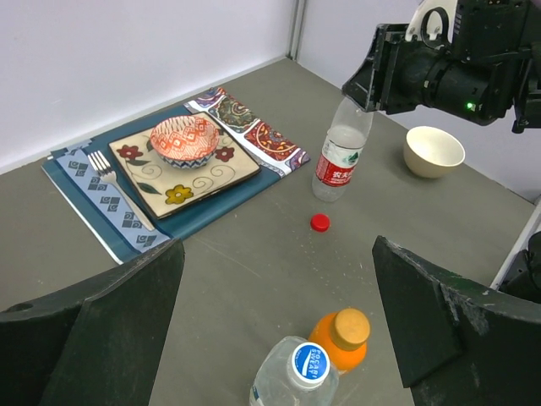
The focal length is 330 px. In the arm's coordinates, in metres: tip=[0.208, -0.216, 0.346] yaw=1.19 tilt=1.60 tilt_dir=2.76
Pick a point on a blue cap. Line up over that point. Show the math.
Blue cap: at (310, 363)
Going straight down, the gripper lands at: (255, 367)
Gap right in the image ≈ 0.039 m
Gap up in the image ≈ -0.011 m
Image right, in the arm's axes = (cos(yaw), sin(yaw)) = (cos(1.19), sin(1.19)) = (0.372, 0.928)
Image up, in the arm's axes = (-sin(yaw), cos(yaw)) = (-0.928, 0.372)
Move = gap right × image right + gap up × image up = 0.039 × (0.372, 0.928) + (-0.011) × (-0.928, 0.372) = (0.025, 0.032) m
Target = tip + move = (0.208, -0.216) + (0.025, 0.032) = (0.233, -0.184) m
Length of the move = √(0.025² + 0.032²) = 0.041 m
Lined up before moving (within 0.02 m)? 0.041 ≥ 0.02, so no
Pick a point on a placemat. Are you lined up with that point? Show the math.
Placemat: at (201, 213)
Going straight down, the gripper lands at: (255, 367)
Gap right in the image ≈ -0.096 m
Gap up in the image ≈ 0.266 m
Image right, in the arm's axes = (cos(yaw), sin(yaw)) = (cos(1.19), sin(1.19)) = (0.372, 0.928)
Image up, in the arm's axes = (-sin(yaw), cos(yaw)) = (-0.928, 0.372)
Move = gap right × image right + gap up × image up = -0.096 × (0.372, 0.928) + 0.266 × (-0.928, 0.372) = (-0.283, 0.010) m
Target = tip + move = (0.208, -0.216) + (-0.283, 0.010) = (-0.075, -0.206) m
Length of the move = √((-0.283)² + 0.010²) = 0.283 m
Lined up (within 0.02 m)? 0.283 ≥ 0.02, so no
